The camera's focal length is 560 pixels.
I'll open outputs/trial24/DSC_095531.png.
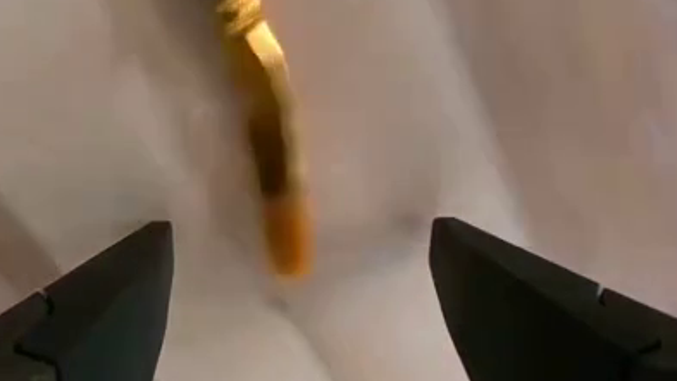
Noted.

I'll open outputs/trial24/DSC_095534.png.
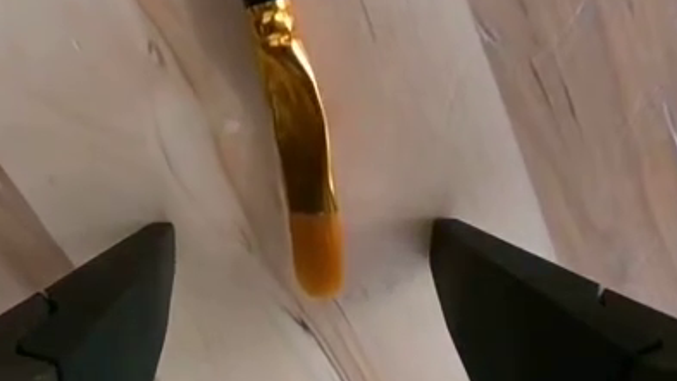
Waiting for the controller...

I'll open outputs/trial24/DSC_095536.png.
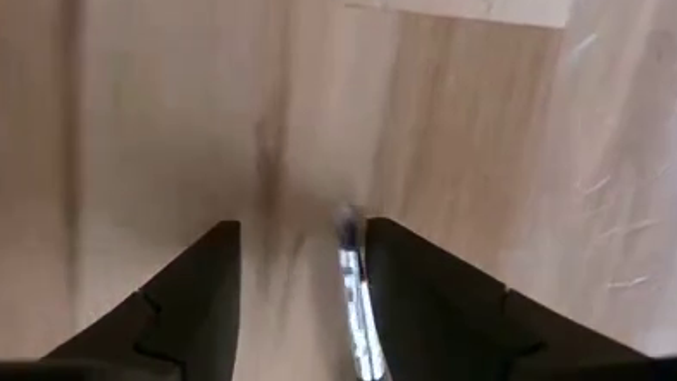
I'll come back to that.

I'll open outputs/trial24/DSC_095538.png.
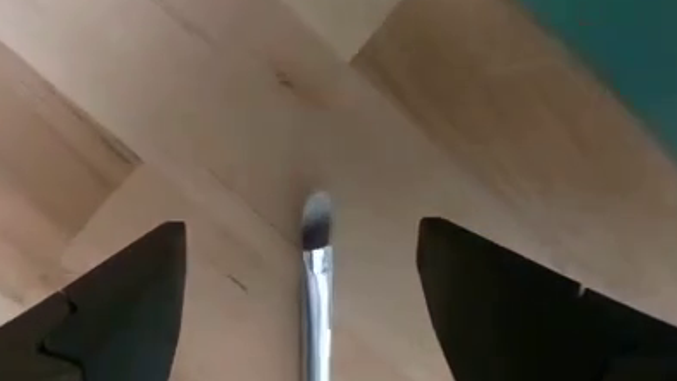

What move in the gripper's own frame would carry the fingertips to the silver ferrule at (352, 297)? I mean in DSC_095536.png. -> Right by 0.8 centimeters, then down by 1.1 centimeters, then back by 0.4 centimeters.
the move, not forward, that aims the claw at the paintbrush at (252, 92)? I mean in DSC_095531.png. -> Left by 1.2 centimeters, then up by 3.0 centimeters.
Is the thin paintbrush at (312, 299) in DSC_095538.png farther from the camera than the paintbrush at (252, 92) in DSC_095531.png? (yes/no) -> Yes.
